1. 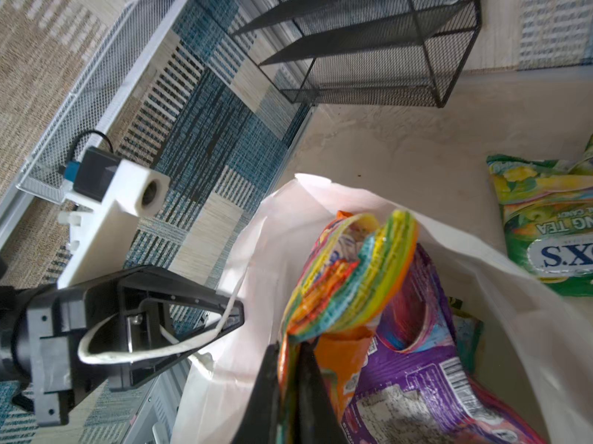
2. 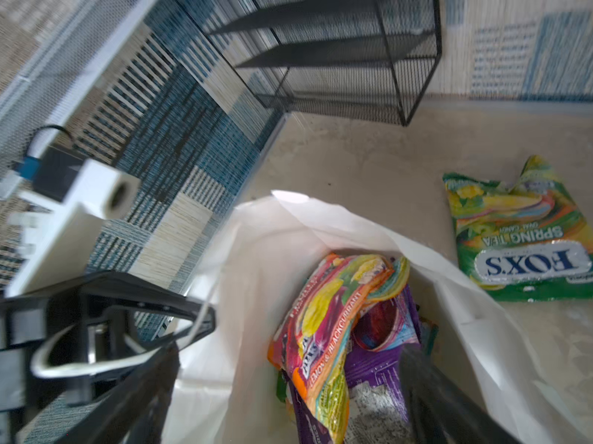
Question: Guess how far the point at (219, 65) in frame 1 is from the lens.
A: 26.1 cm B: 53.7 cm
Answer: B

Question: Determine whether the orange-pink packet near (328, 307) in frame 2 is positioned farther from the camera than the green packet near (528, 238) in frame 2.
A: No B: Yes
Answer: A

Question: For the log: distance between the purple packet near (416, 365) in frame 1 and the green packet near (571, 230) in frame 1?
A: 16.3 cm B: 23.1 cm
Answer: B

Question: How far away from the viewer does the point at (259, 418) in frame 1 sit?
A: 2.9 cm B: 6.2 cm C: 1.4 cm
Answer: B

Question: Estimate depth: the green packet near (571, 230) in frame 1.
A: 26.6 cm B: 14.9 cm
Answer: A

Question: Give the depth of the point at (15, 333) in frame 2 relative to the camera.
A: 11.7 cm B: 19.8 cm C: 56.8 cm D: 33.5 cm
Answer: A

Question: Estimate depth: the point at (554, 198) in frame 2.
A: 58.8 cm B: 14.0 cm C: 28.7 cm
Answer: C

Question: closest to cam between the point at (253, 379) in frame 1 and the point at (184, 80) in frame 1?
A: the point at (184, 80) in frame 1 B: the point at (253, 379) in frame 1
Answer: B

